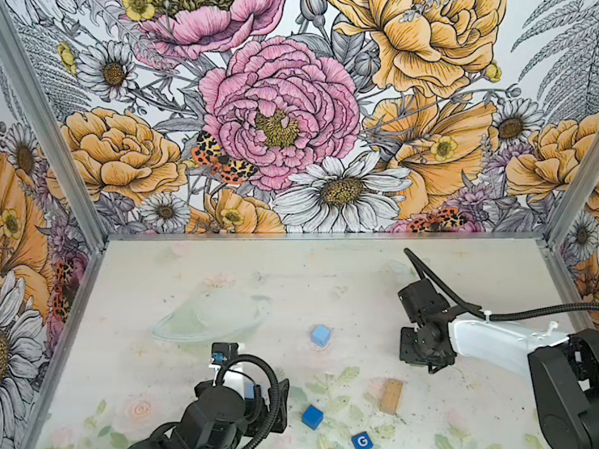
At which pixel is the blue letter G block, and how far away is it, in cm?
(361, 441), 88.2 cm
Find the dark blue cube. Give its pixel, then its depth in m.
(311, 417), 0.913 m
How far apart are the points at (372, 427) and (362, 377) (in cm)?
10.7
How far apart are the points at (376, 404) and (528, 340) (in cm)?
41.9
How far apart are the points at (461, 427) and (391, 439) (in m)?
0.138
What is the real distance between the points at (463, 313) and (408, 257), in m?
0.137
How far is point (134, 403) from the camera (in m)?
0.946
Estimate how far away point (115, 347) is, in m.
1.030
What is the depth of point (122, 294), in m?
1.122
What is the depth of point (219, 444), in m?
0.585
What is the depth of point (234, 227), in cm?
126.6
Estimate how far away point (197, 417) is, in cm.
55.7
